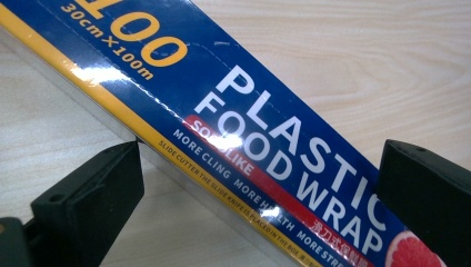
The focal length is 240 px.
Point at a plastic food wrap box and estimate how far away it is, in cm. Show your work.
Position in the image: (290, 176)
Opposite edges: (168, 160), (256, 60)
Span in the image = sqrt((256 - 168)^2 + (160 - 60)^2) = 133 px
Real span: about 5.0 cm
Depth = focal length * real span / span in the image = 240 * 5.0 / 133 = 9.0 cm
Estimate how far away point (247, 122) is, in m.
0.09
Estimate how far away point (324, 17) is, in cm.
17.9
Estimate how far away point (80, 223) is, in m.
0.06
